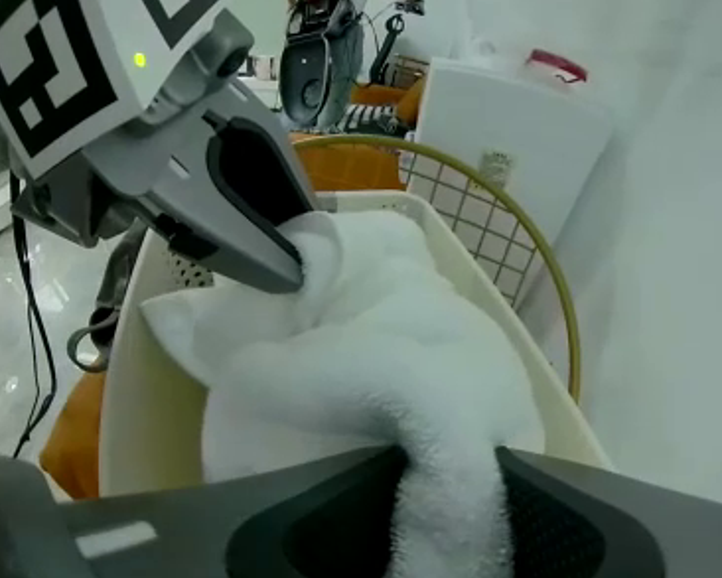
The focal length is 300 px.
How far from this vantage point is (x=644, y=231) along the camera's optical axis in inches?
10.30

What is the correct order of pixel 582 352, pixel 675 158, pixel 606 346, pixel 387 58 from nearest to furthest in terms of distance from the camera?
pixel 675 158 → pixel 606 346 → pixel 582 352 → pixel 387 58

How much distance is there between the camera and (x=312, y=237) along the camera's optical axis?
0.17 m

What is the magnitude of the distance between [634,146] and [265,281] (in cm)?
47.1

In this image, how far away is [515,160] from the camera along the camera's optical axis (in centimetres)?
37.0

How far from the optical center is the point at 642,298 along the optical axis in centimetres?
26.0

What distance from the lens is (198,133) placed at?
5.07 inches

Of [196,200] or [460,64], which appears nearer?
[196,200]

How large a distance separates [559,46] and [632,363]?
0.46 m

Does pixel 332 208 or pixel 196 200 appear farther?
pixel 332 208

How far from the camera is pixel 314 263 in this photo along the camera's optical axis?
160mm

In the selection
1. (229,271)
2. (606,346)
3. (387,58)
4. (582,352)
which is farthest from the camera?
(387,58)

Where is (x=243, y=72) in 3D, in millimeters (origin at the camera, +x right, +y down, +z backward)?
(-1366, -2264, -2859)

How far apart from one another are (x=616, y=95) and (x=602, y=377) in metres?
0.44

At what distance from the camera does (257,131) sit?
0.531ft

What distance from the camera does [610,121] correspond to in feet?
0.97

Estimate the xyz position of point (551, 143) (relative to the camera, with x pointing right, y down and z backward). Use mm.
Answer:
(255, -215, -339)

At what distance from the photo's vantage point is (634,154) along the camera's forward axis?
0.28 m

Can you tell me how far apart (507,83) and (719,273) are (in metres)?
0.34

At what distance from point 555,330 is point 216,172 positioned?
513mm

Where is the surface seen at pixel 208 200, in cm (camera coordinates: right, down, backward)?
(-6.6, -3.7, -12.6)

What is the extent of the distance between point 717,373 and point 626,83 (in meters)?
0.43
